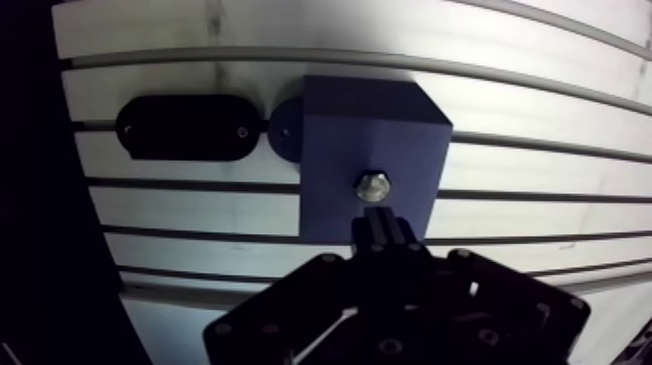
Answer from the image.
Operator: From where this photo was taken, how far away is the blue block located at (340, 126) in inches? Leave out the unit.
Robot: 6.8
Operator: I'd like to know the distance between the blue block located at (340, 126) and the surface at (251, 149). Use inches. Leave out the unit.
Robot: 3.5
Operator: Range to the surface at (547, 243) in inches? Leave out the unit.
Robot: 12.5
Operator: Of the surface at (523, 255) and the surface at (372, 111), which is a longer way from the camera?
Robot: surface at (523, 255)
